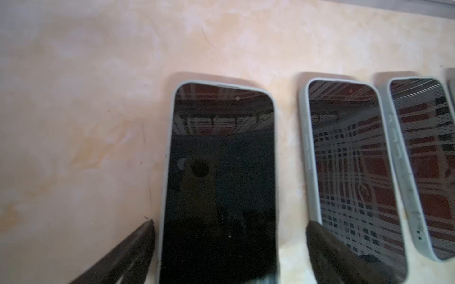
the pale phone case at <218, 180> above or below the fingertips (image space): above
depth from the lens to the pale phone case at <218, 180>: 4 inches
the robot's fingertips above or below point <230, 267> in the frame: above
